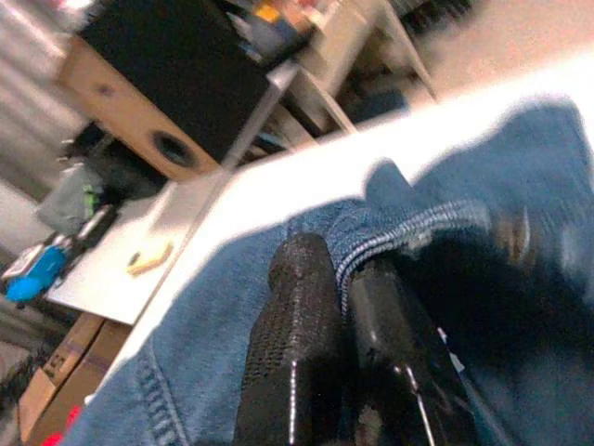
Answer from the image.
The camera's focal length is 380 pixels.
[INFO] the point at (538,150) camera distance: 11 inches
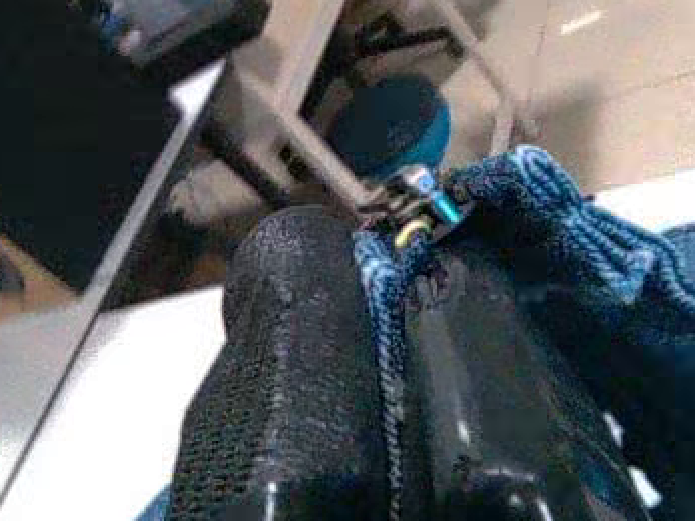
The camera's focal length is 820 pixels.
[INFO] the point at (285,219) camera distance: 3 inches
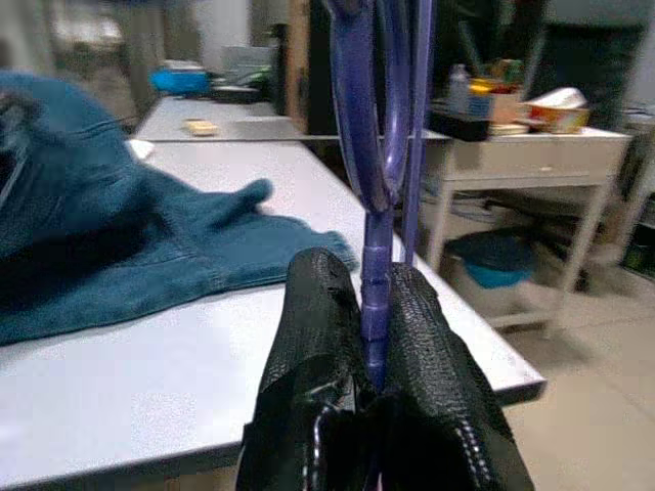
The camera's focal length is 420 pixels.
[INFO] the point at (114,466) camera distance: 8 inches
